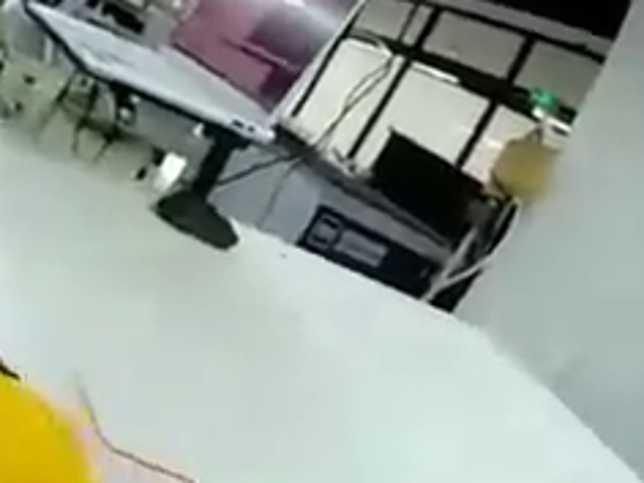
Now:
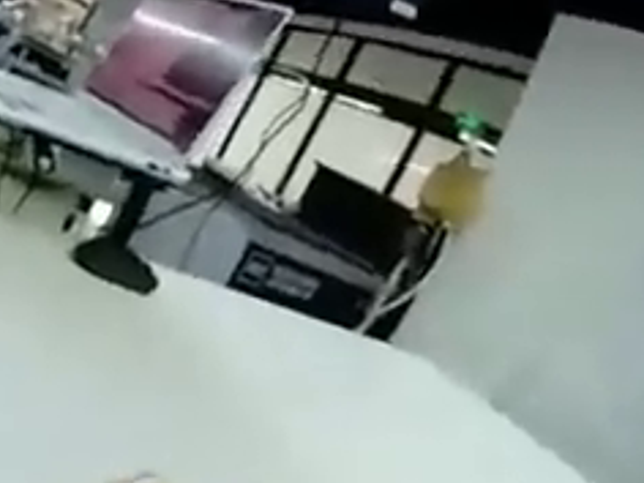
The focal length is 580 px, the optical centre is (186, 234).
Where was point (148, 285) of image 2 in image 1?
[228, 241]
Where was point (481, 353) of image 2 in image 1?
[541, 333]
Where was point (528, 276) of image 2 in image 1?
[592, 260]
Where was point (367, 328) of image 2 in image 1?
[431, 298]
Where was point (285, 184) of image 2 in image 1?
[357, 148]
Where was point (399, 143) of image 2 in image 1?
[474, 115]
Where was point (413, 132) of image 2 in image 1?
[488, 105]
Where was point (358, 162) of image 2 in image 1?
[432, 132]
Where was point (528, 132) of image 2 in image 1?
[600, 114]
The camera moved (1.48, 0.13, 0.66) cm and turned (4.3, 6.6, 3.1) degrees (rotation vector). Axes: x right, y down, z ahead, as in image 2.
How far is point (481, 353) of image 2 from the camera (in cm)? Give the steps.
Match in image 1: (541, 333)
Lens distortion: too large to triangulate
Estimated depth ≈ 252.2 cm
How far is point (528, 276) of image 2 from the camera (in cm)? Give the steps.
Match in image 1: (592, 260)
Lens distortion: too large to triangulate
Estimated depth ≈ 244.8 cm
